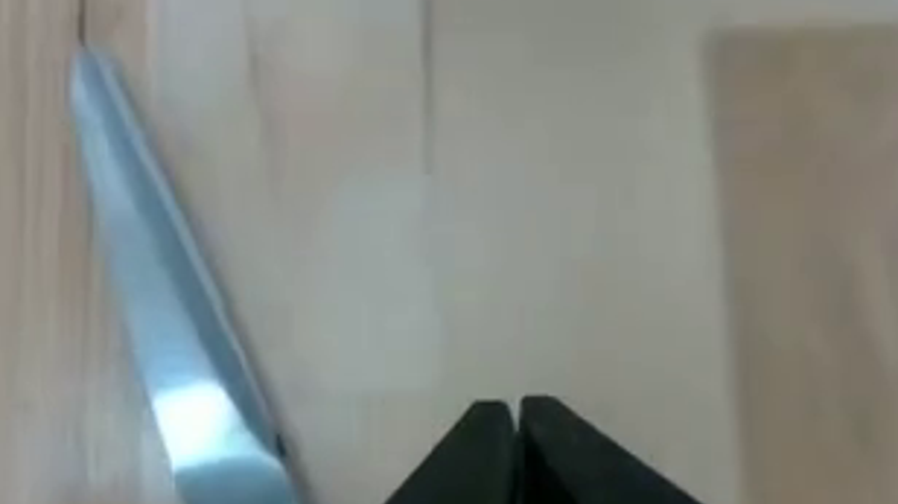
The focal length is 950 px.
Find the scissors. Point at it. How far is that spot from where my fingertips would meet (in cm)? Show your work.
Where the fingertips would meet: pixel (525, 442), depth ≈ 11.0 cm
Scissors: pixel (234, 482), depth ≈ 13.3 cm
Forward = object depth − fingertip depth = 13.3 − 11.0 = 2.3 cm
Right of the fingertips ≈ -3.9 cm
Down from the fingertips ≈ 1.0 cm
Distance = √(forward² + right² + down²) = √(2.3² + (-3.9)² + 1.0²) = 4.6 cm
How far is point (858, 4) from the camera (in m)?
0.151
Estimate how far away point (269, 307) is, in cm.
14.1
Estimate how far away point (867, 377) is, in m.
0.140
